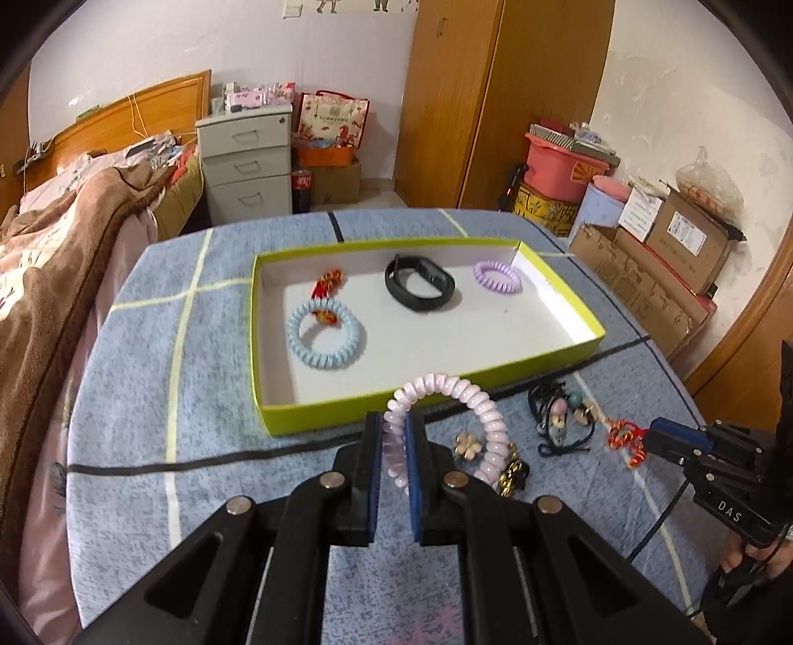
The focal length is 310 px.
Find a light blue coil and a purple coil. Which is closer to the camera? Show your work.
Light blue coil: pixel (323, 361), depth ≈ 19.9 cm
Purple coil: pixel (510, 285), depth ≈ 28.8 cm
Depths: 19.9 < 28.8
Answer: light blue coil
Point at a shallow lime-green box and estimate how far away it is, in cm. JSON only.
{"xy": [491, 339], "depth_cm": 24.2}
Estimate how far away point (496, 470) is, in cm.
11.2
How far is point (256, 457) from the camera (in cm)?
15.4
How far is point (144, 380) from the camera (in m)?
0.17
